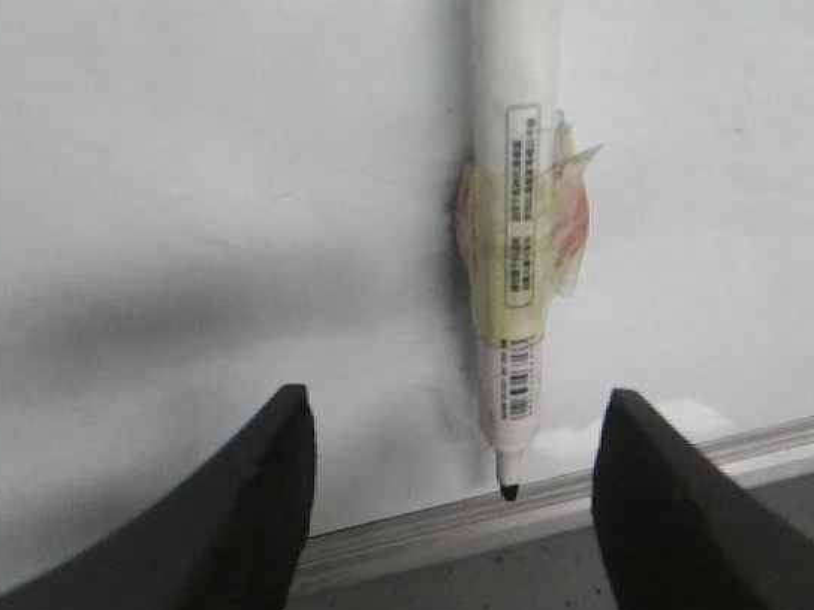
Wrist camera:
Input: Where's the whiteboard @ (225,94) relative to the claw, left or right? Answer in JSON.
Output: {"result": "left"}
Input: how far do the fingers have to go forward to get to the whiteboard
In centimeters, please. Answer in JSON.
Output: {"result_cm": 5.5}
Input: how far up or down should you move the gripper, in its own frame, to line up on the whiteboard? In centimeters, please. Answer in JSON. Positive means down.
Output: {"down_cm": -4.4}
